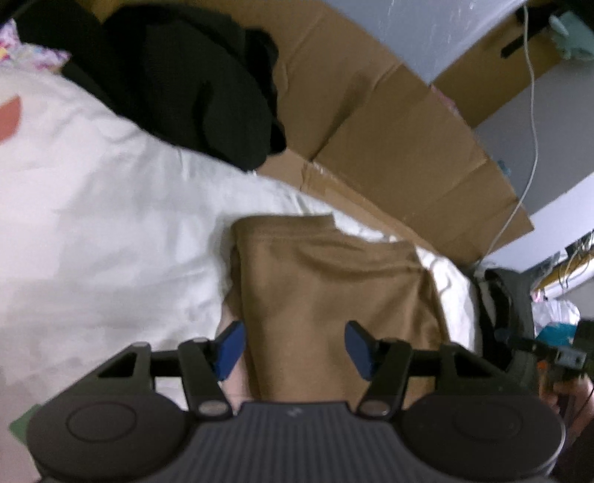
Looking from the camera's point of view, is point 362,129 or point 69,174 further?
point 362,129

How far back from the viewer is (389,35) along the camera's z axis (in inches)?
10.56

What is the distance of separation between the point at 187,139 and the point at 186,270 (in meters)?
0.141

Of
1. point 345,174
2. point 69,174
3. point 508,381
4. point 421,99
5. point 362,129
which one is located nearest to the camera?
point 508,381

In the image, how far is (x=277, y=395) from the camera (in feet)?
0.611

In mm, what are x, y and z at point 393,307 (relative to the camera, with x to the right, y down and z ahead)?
(112, 55, 299)

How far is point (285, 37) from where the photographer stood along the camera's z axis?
0.875ft

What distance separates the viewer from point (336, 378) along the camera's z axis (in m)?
0.222

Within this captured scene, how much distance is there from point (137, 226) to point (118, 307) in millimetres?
68

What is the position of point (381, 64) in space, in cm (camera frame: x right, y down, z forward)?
(10.9, -24.8, 27.2)

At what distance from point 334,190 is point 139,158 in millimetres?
285

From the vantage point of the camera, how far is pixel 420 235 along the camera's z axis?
49.9 cm

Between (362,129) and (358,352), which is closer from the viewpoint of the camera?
(358,352)

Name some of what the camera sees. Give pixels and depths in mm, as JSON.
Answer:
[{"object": "white bedsheet", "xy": [104, 207], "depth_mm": 182}, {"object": "folded brown garment", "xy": [327, 290], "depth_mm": 251}]

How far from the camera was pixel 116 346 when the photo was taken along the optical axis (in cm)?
15.3

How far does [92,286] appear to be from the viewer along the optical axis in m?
0.157

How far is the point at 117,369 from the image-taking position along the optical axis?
73mm

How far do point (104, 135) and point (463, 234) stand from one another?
588 millimetres
